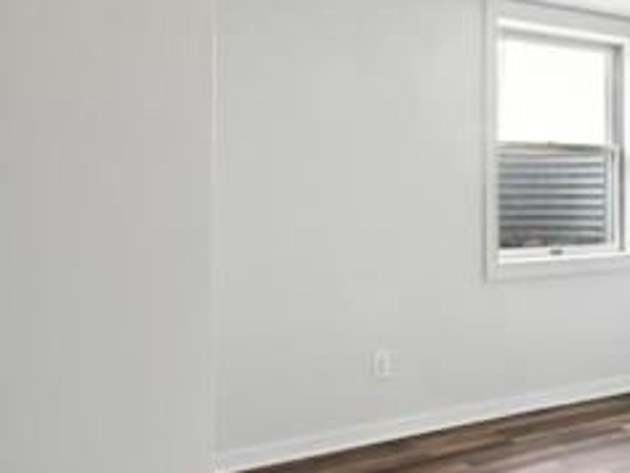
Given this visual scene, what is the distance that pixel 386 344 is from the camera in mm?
3472

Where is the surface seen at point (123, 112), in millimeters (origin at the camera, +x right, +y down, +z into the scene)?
(-245, -173, 1046)

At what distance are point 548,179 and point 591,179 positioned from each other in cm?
32

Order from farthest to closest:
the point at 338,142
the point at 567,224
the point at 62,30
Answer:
the point at 567,224, the point at 338,142, the point at 62,30

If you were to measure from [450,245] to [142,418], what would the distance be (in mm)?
2670

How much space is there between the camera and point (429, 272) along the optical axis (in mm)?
3532

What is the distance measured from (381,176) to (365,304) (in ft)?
2.03

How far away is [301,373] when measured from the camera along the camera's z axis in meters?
3.33

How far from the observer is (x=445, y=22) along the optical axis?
3493mm

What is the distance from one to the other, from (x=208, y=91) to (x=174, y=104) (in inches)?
2.1

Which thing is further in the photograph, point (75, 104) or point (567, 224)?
point (567, 224)

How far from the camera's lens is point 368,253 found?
135 inches

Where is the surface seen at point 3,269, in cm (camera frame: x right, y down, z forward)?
(-37, 4, 102)

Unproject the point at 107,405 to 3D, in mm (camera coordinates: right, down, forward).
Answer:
(-261, 226, 1066)

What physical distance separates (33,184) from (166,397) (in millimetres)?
340

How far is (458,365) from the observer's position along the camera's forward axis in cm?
361

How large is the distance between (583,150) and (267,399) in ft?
7.52

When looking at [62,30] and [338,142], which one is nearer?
[62,30]

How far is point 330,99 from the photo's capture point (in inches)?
131

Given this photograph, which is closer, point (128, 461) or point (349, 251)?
point (128, 461)

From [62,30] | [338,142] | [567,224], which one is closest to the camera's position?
[62,30]

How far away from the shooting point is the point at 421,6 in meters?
3.45

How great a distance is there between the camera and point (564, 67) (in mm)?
3948
